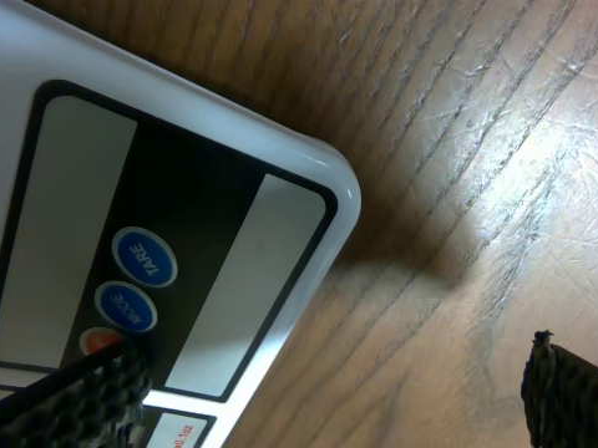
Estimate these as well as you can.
From the surface at [194, 288] to the surface at [162, 372] it is 1.1 in.
The Euclidean distance from the surface at [401, 102] to the surface at [322, 130] measures 0.8 in.
From where the picture was taken, the surface at [552, 64] is about 3.4 in away.
The z-distance from the camera to the surface at [194, 288] is 3.6 in.
From the viewpoint of this photo, the surface at [401, 102] is 3.6 in away.
For the surface at [162, 372] versus the surface at [573, 371], the deeper object is the surface at [162, 372].
